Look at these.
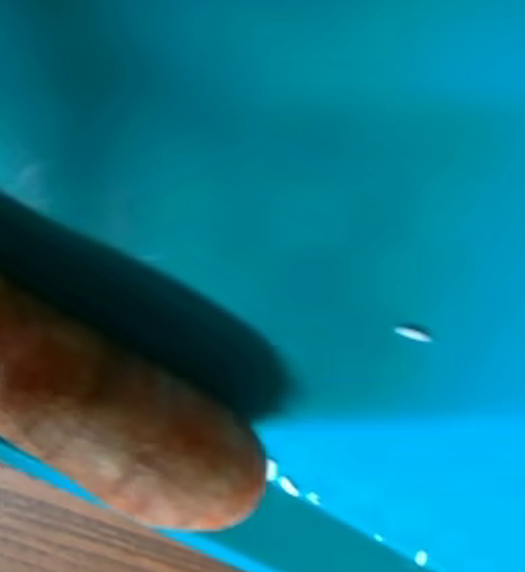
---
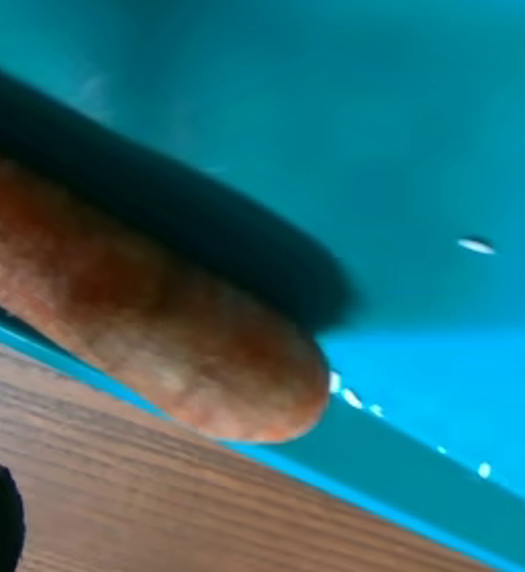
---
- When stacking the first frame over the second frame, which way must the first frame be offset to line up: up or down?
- up
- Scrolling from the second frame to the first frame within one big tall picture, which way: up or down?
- up
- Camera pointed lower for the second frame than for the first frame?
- yes
